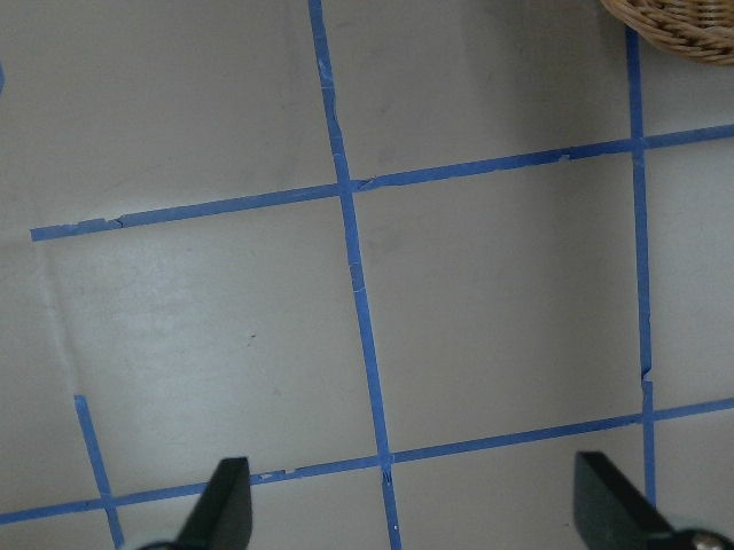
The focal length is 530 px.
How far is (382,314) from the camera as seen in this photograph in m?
0.444

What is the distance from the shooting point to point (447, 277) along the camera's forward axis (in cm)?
44.0

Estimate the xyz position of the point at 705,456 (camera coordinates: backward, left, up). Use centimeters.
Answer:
(-48.6, -30.8, -16.7)

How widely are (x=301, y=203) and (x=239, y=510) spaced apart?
1.023 feet

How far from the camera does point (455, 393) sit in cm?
46.1

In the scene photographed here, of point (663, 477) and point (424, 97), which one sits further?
point (663, 477)

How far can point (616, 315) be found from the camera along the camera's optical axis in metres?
0.454

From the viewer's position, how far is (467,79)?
409mm

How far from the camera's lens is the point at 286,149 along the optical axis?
0.413 m

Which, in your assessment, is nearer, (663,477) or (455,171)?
(455,171)

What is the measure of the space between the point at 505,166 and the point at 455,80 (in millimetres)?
77

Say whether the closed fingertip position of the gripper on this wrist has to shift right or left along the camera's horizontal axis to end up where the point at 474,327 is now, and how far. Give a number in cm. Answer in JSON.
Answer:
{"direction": "right", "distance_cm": 7.7}

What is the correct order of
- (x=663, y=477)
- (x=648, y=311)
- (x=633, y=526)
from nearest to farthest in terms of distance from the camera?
(x=633, y=526)
(x=648, y=311)
(x=663, y=477)

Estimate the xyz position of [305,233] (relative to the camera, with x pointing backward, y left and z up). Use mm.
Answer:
(-427, 51, 34)

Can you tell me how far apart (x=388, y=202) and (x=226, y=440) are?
247mm

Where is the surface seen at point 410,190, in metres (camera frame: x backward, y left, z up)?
(-0.424, -0.032, 0.067)

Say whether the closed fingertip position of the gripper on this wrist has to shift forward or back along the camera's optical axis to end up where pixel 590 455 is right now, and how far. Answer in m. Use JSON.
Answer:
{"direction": "back", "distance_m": 0.020}

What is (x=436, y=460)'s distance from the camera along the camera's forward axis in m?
0.474

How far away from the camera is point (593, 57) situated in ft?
1.345

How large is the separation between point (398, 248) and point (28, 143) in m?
0.295

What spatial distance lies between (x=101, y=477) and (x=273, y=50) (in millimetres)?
384

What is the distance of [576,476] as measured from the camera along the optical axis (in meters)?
0.144

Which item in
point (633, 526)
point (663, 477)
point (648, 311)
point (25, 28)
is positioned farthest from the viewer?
point (663, 477)

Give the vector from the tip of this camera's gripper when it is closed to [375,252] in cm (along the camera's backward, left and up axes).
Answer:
(-27.3, 0.7, 7.6)

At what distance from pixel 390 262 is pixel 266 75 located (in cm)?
17.3

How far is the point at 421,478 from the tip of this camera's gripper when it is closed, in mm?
342

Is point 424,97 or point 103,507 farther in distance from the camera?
point 103,507
